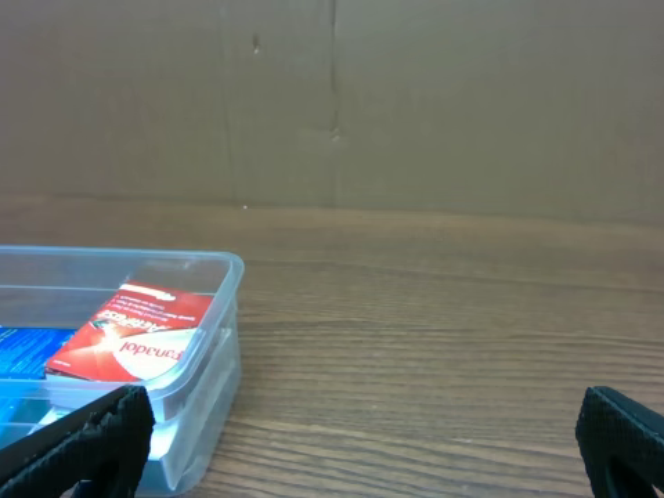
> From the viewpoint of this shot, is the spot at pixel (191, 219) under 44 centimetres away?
no
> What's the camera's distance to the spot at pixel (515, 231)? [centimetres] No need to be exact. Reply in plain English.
From the lens, the spot at pixel (515, 231) is about 57 centimetres away.
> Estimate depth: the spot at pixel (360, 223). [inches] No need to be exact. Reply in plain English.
The spot at pixel (360, 223) lies at roughly 24 inches from the camera.
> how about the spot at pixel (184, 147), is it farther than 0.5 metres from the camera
yes
